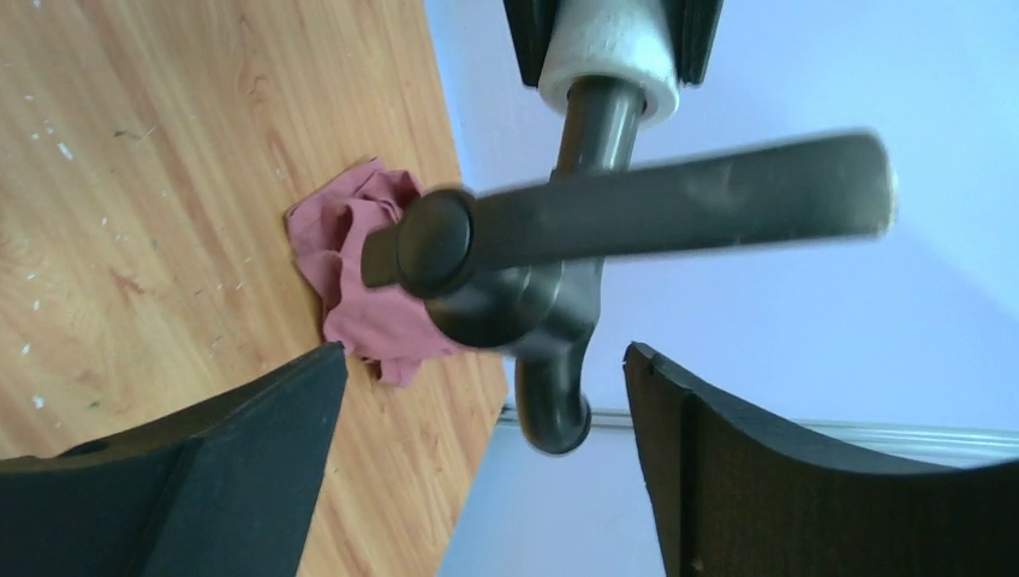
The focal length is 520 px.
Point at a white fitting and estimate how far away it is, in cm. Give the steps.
Position in the image: (609, 33)
Edges: (544, 63), (674, 63)
Apparent size = 674 - 544 = 130 px
Physical size: about 3.2 cm
Depth = focal length * physical size / apparent size = 520 * 3.2 / 130 = 12.8 cm
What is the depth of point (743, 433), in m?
0.080
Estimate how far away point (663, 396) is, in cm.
11.1
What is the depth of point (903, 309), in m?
0.696
